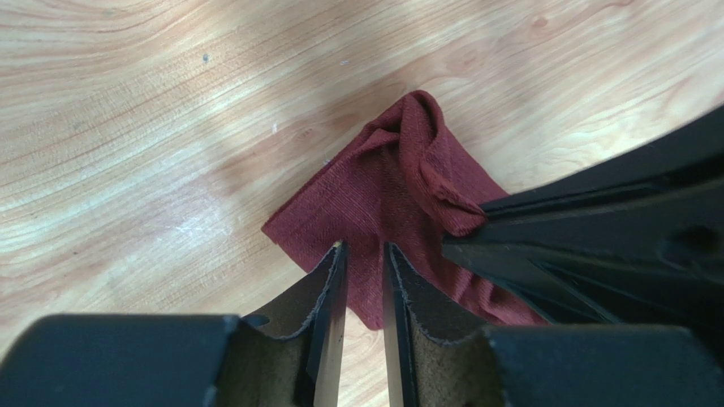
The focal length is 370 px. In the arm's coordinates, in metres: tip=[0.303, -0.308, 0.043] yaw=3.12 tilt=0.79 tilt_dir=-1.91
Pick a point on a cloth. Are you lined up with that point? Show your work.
Cloth: pixel (410, 176)
Going straight down, the gripper lands at: (352, 242)
Gap right in the picture ≈ 0.015 m
Gap up in the picture ≈ 0.032 m
Picture right, in the arm's axes = (cos(yaw), sin(yaw)) = (cos(3.12), sin(3.12)) = (-1.000, 0.022)
Picture up, in the arm's axes = (-sin(yaw), cos(yaw)) = (-0.022, -1.000)
Move = gap right · picture right + gap up · picture up = 0.015 · (-1.000, 0.022) + 0.032 · (-0.022, -1.000) = (-0.016, -0.032) m
Goal = tip + move = (0.303, -0.308) + (-0.016, -0.032) = (0.287, -0.340) m
Length of the move = √((-0.016)² + (-0.032)²) = 0.036 m
Lined up (within 0.02 m)? 0.036 ≥ 0.02, so no
